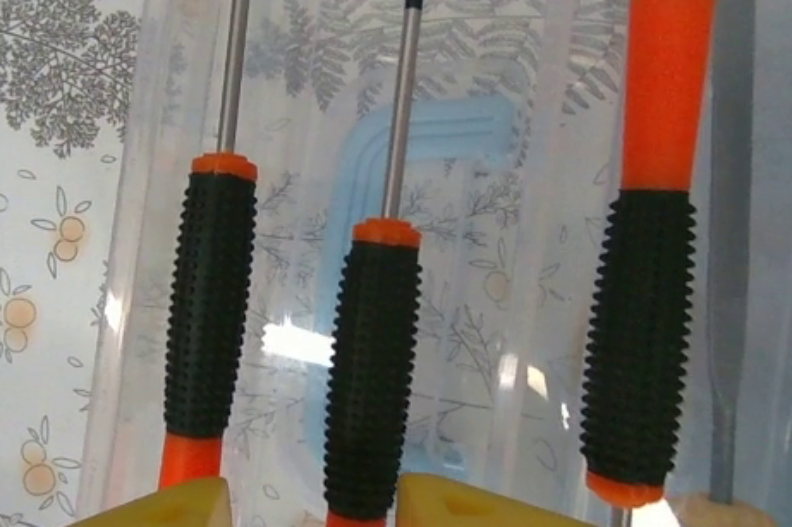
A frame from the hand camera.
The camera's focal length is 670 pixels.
Interpolating halfway from the outer slim screwdriver seen at (208, 304) toward the thick screwdriver seen at (650, 268), is the new point to the left or right of where you started? Format: JSON
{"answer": "right"}
If a detector's box for the outer slim screwdriver seen at (208, 304) landed squarely on the thick screwdriver seen at (650, 268), is the box displaced to the left or right of where it belongs? Format: JSON
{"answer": "right"}
